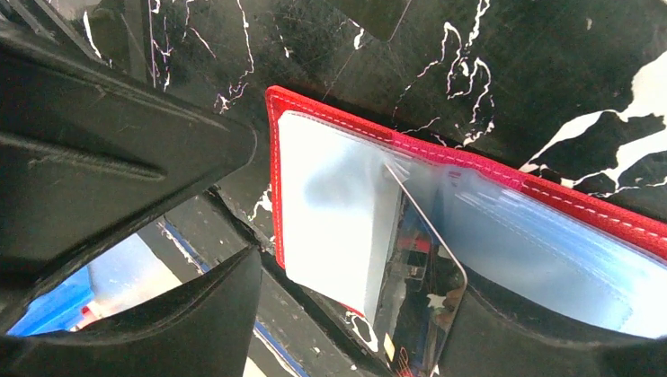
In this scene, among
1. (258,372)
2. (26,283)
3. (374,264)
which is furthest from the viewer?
(258,372)

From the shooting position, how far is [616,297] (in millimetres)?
105

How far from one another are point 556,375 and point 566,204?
0.069 m

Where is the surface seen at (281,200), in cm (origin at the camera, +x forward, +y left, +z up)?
(18.0, 2.4, -0.6)

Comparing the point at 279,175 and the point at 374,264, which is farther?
the point at 279,175

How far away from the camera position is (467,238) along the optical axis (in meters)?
0.119

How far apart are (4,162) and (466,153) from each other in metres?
0.122

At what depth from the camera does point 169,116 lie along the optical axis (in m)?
0.120

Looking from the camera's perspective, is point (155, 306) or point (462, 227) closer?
point (155, 306)

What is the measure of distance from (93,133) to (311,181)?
3.06 inches

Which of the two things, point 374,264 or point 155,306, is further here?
point 374,264

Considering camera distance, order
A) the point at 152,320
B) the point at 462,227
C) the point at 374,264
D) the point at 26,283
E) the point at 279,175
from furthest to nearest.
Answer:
1. the point at 279,175
2. the point at 374,264
3. the point at 462,227
4. the point at 26,283
5. the point at 152,320

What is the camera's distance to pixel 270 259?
24.4 centimetres

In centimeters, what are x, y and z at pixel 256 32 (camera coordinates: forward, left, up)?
(15.3, 2.9, 6.0)

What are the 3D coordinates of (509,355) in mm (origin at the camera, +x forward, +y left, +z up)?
(68, -32, -30)

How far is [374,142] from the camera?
0.136 metres

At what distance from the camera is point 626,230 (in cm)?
10.2

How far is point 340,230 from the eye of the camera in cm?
16.3

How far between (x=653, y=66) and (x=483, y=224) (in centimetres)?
5.6

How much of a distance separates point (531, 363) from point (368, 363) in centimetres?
19.1

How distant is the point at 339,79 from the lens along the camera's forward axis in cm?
14.0

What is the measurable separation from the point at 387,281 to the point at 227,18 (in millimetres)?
121

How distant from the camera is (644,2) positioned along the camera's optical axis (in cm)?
8.2
